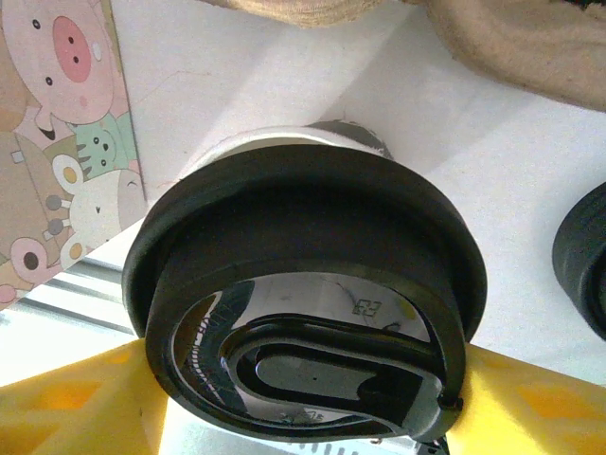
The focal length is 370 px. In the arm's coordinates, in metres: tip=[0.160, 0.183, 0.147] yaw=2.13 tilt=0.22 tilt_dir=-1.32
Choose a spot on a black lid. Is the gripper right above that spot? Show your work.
Black lid: pixel (303, 285)
Going straight down, the gripper lands at: (306, 360)
Gap right in the image ~ 0.001 m
Gap up in the image ~ 0.028 m
Image right, in the arm's axes = (cos(yaw), sin(yaw)) = (cos(2.13), sin(2.13)) = (-0.531, 0.848)
Image up, in the arm's axes = (-sin(yaw), cos(yaw)) = (-0.848, -0.531)
Move = gap right * image right + gap up * image up = 0.001 * (-0.531, 0.848) + 0.028 * (-0.848, -0.531) = (-0.024, -0.014) m
Goal = tip + move = (0.160, 0.183) + (-0.024, -0.014) = (0.136, 0.169) m
Distance to move = sqrt((-0.024)**2 + (-0.014)**2) = 0.028 m
Lined up (within 0.02 m)? 0.028 >= 0.02, so no
